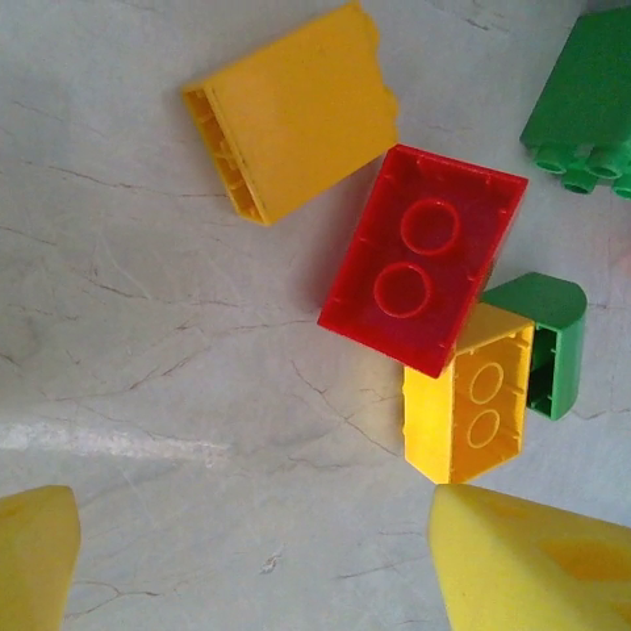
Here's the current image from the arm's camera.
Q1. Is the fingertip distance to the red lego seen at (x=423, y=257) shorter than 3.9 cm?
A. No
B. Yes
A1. A

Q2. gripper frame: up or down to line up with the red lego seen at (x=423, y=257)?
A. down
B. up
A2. B

